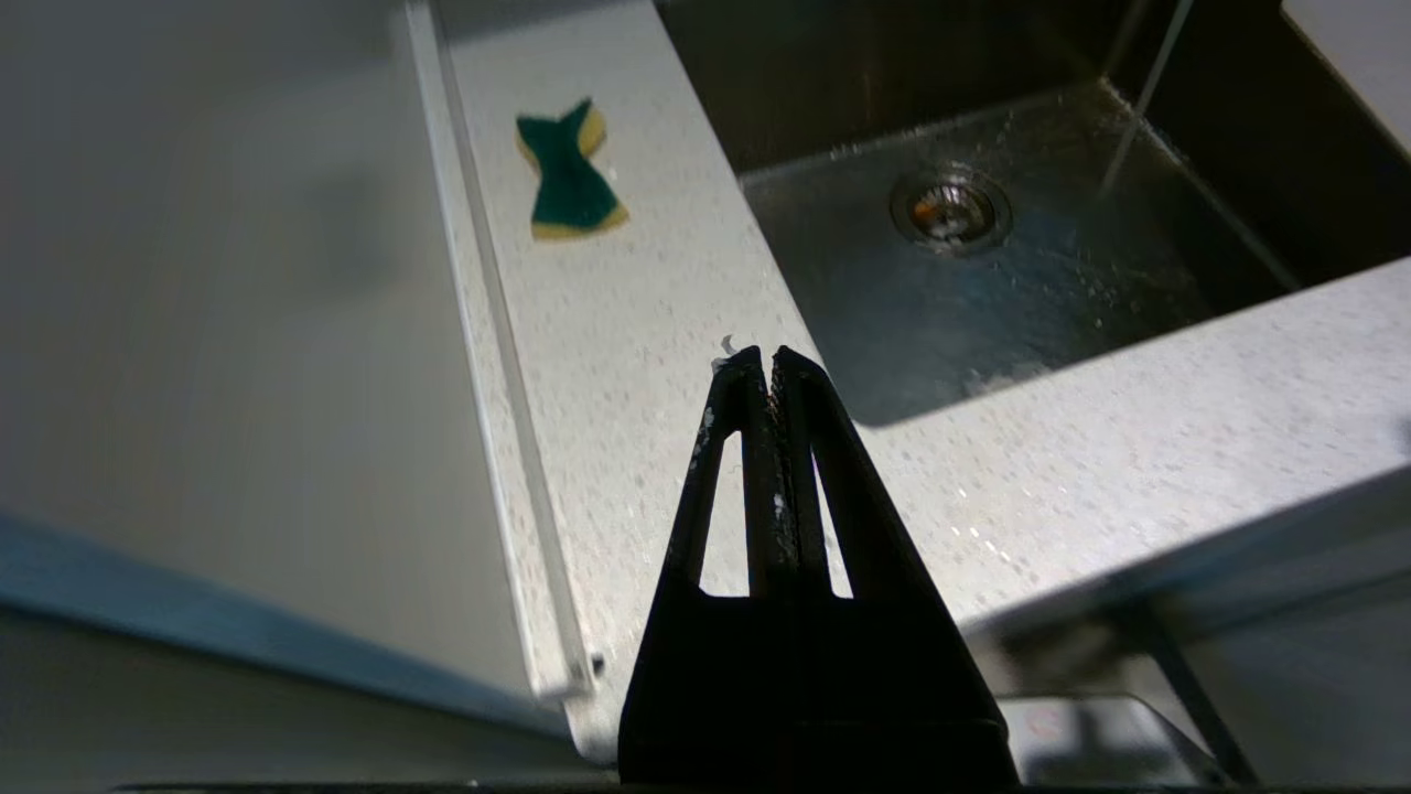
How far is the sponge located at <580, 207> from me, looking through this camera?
40.4 cm
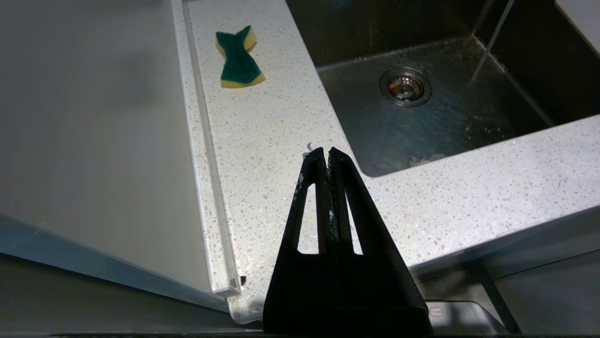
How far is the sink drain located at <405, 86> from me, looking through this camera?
67.6 cm
